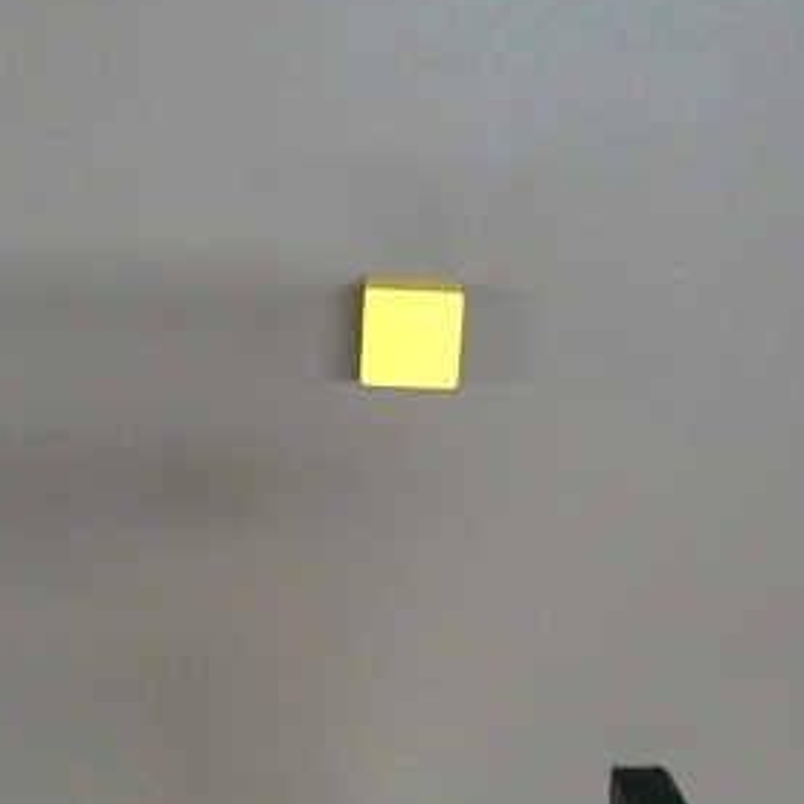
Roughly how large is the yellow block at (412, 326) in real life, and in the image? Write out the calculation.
Actual size ≈ 5.4 cm
Endpoints: (409, 388), (415, 281)
Apparent size = √((415 − 409)² + (388 − 281)²) = 107 px
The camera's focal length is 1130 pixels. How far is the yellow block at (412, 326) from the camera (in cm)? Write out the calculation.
Depth = focal length × actual size / apparent size = 1130 × 5.4 / 107 = 57.0 cm
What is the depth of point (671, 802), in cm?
13.5
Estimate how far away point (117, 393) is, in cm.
62.1
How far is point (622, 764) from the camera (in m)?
0.665
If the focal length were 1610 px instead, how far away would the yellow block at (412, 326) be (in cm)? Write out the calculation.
Depth = focal length × actual size / apparent size = 1610 × 5.4 / 107 = 81.3 cm
